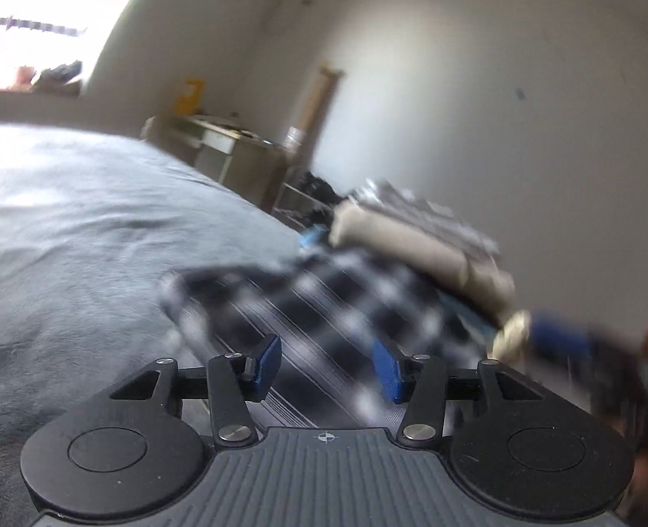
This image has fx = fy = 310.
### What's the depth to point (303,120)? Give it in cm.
185.5 centimeters

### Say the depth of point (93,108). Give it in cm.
139.4 centimeters

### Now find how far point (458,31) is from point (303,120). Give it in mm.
1161 millimeters

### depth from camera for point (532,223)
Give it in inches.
52.6 inches

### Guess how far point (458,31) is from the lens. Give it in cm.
137.0 centimeters

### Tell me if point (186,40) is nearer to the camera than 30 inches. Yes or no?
No

